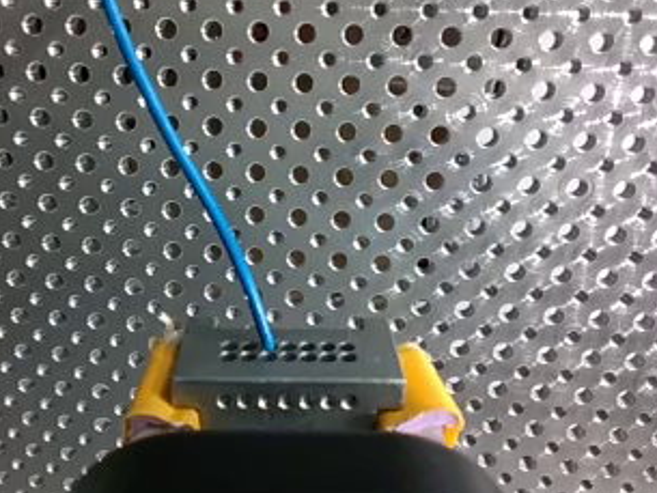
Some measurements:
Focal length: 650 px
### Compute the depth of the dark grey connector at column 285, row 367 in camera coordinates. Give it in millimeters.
It's 110 mm away.

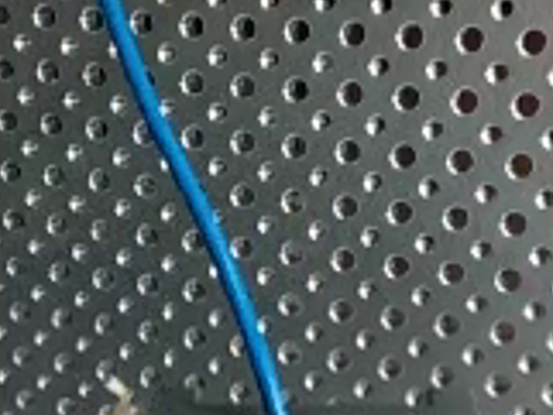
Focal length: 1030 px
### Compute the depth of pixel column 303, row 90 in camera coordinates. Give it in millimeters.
It's 367 mm away.

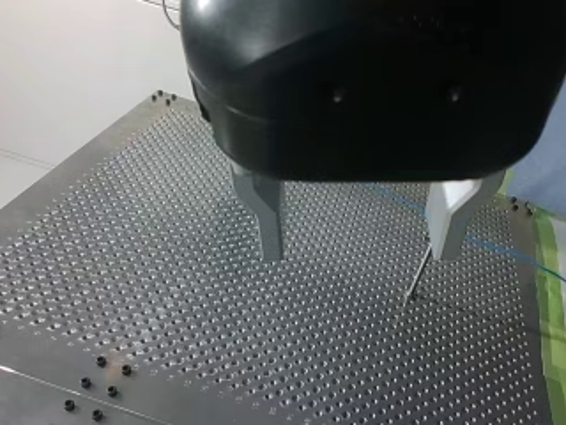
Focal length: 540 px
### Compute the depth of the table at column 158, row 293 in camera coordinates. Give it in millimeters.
It's 709 mm away.

